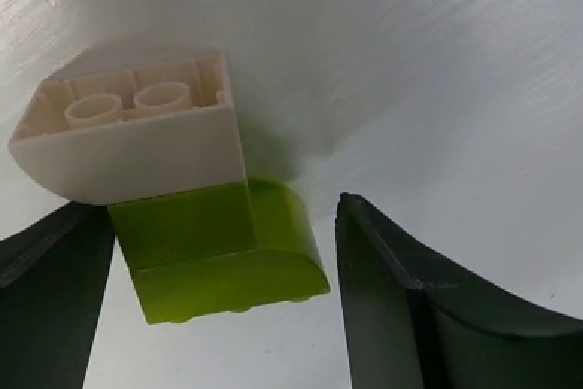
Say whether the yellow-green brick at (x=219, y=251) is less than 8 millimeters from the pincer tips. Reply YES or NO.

NO

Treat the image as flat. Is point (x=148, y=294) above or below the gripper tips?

below

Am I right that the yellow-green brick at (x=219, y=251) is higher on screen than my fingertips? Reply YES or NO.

NO

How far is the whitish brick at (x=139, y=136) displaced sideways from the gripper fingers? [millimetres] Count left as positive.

+14

